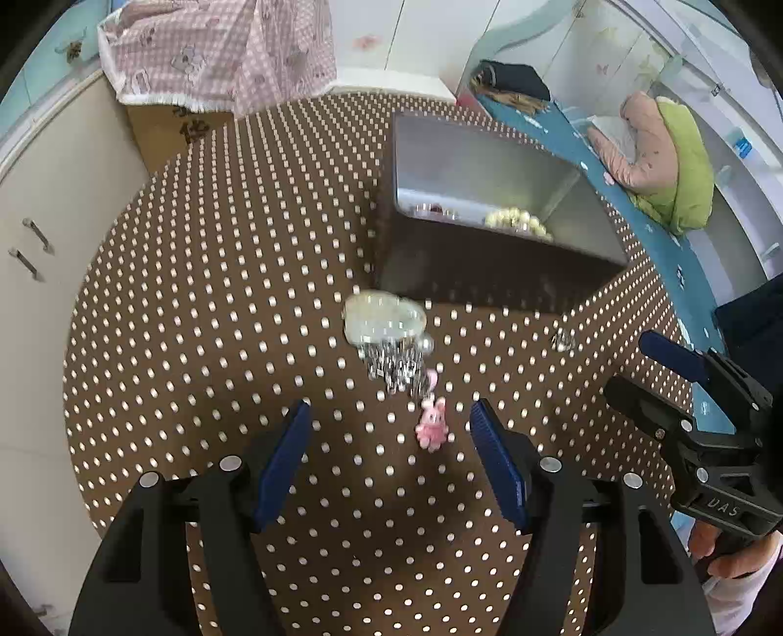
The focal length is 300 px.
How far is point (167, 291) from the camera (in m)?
0.149
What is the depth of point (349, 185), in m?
0.207
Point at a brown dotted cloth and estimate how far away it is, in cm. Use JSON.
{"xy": [216, 288], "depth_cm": 15.6}
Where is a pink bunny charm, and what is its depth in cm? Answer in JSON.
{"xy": [430, 429], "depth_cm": 14.3}
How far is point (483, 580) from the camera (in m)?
0.117
